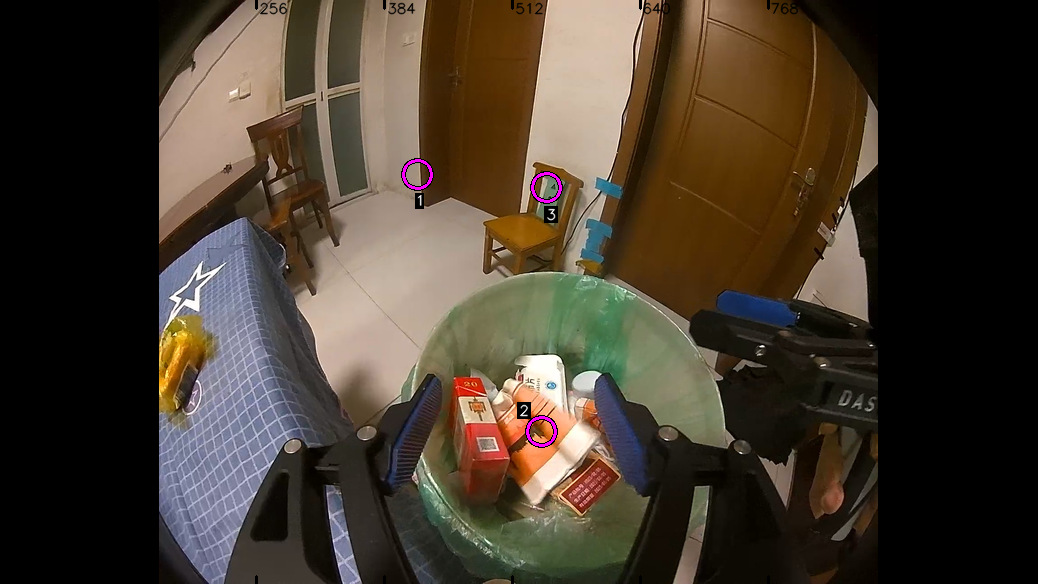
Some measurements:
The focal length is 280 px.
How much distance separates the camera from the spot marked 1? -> Approximately 1695mm.
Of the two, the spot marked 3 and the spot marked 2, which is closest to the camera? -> It looks like the spot marked 2 is nearer.
